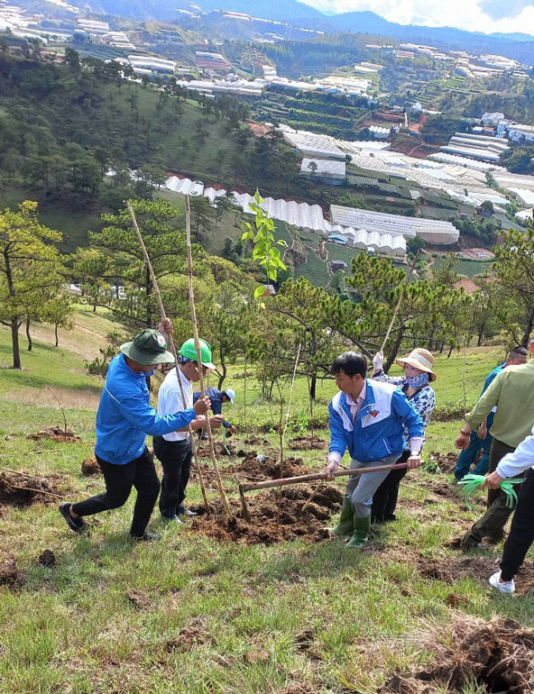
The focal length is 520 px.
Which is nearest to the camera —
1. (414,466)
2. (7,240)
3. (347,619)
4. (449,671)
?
(449,671)

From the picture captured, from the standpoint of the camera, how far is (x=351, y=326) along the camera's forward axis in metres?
14.8

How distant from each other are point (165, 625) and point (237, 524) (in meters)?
1.94

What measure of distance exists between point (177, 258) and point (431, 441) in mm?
16228

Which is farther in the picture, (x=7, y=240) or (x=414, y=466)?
(x=7, y=240)

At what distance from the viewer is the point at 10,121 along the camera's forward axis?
7806 centimetres

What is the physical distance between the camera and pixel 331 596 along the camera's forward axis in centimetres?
411

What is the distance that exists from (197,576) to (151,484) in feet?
3.26

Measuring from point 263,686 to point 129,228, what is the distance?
27.5 metres

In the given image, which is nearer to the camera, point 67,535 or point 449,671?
point 449,671

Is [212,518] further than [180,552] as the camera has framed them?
Yes

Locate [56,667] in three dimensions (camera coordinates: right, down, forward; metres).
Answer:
(-1.32, 2.01, 3.24)

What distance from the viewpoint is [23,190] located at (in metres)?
69.9

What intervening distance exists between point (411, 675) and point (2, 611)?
2.95m

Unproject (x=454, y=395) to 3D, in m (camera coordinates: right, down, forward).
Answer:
(8.18, 2.11, 22.58)

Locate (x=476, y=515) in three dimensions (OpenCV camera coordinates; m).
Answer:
(2.61, 2.11, 6.44)

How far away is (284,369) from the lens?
1672cm

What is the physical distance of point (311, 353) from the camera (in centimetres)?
1770

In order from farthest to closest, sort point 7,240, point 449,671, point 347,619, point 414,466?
point 7,240, point 414,466, point 347,619, point 449,671

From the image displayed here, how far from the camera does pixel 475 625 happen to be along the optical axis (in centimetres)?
331

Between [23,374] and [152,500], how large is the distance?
21.7 meters

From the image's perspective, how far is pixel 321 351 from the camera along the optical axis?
1820 centimetres

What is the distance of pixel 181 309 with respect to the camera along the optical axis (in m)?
24.9
